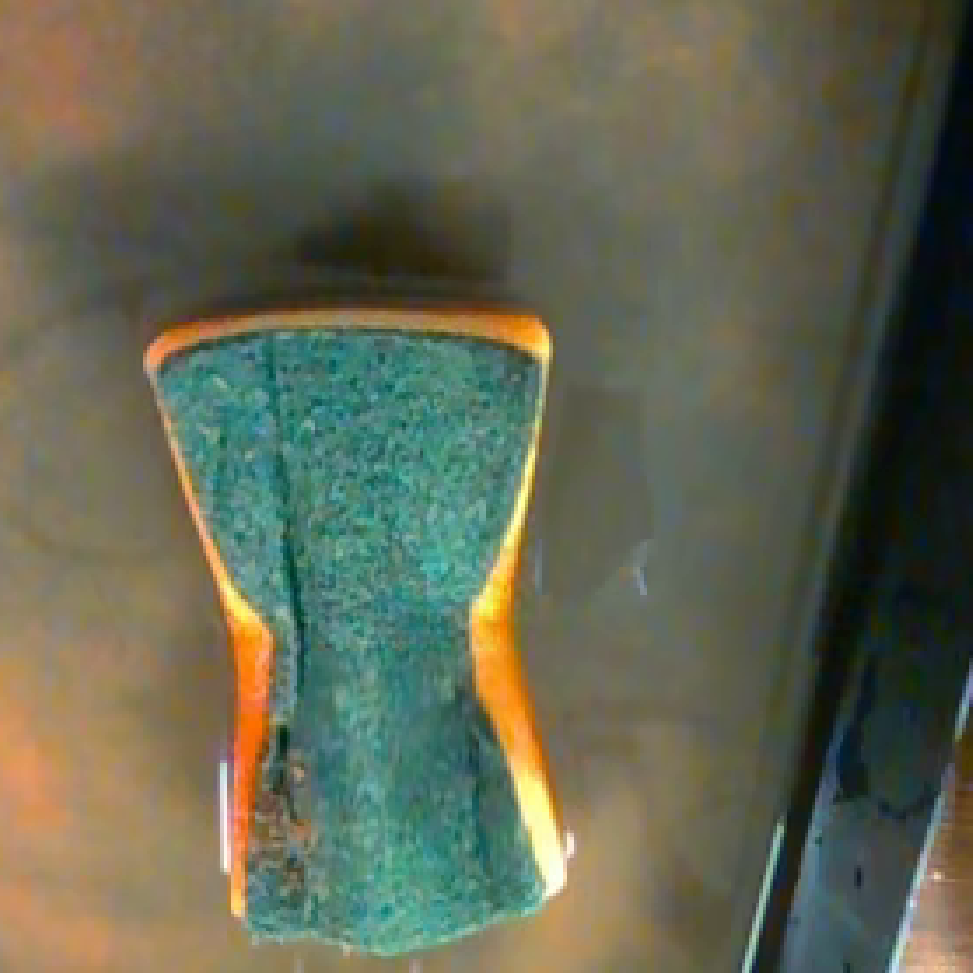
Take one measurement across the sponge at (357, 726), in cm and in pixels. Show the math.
True size ≈ 9.5 cm
Edge pixels: (348, 309), (362, 952)
Size in the image = sqrt((362 - 348)^2 + (952 - 309)^2) = 643 px
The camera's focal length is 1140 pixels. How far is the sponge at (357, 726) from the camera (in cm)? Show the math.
Depth = focal length * true size / size in the image = 1140 * 9.5 / 643 = 16.8 cm
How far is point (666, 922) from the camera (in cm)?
21.3
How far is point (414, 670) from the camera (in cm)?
16.7
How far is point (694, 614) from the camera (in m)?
0.196
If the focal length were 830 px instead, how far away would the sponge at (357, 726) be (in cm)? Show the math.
Depth = focal length * true size / size in the image = 830 * 9.5 / 643 = 12.3 cm
